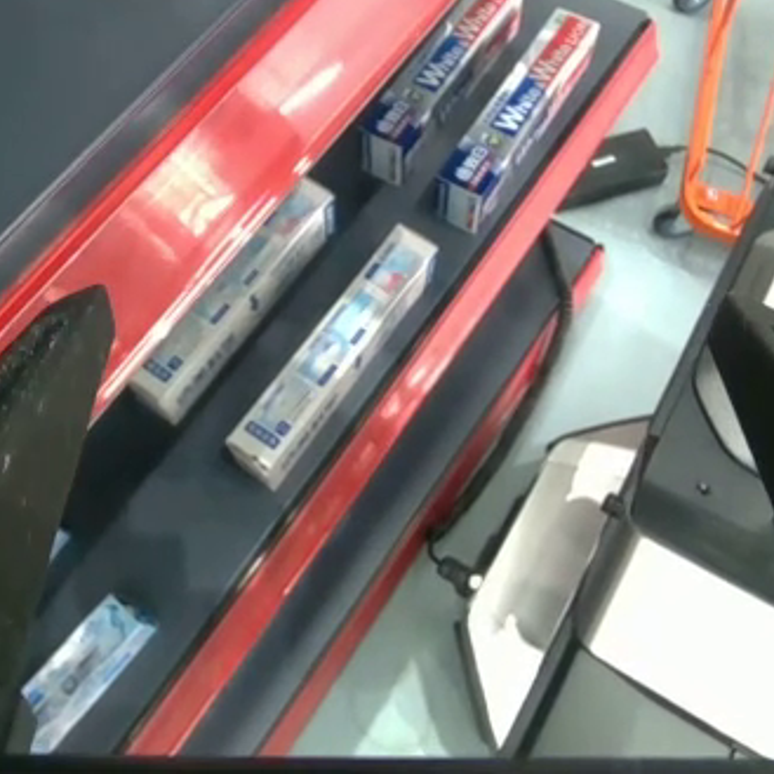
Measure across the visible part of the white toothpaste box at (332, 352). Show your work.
Physical size ≈ 4.8 cm
Opposite edges: (310, 335), (359, 372)
Size in pixels = √((359 − 310)² + (372 − 335)²) = 61 px
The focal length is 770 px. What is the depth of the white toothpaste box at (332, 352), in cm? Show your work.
Depth = focal length × physical size / size in pixels = 770 × 4.8 / 61 = 60.6 cm
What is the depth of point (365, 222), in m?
0.69
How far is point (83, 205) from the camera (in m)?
0.19
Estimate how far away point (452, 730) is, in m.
0.99
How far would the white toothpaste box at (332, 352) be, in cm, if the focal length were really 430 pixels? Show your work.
Depth = focal length × physical size / size in pixels = 430 × 4.8 / 61 = 33.8 cm
